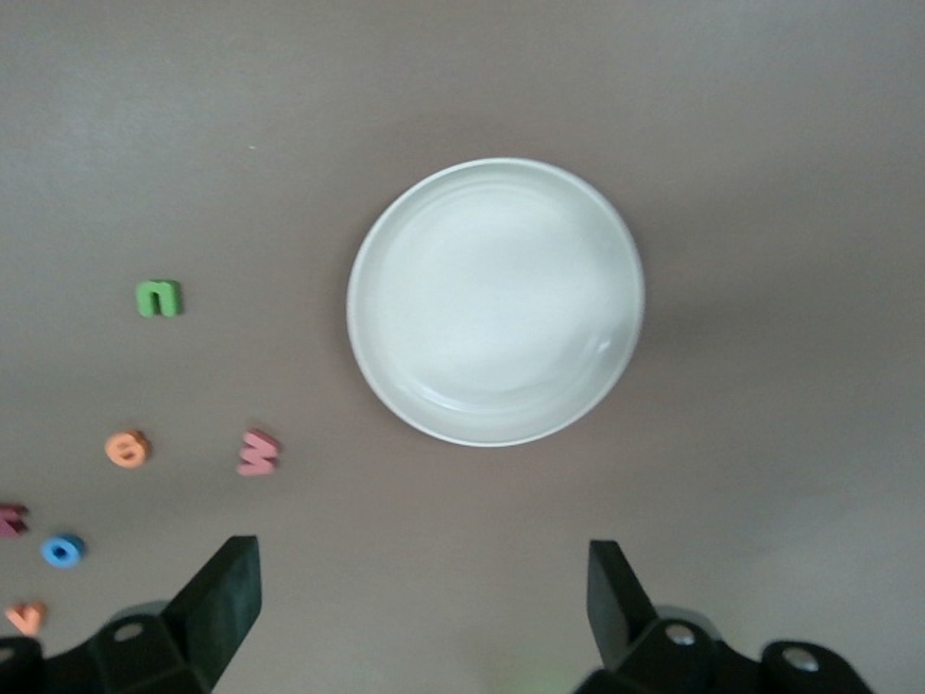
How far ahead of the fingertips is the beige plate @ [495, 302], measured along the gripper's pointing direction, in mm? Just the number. 239
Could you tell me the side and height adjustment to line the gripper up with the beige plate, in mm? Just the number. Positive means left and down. -33, -65
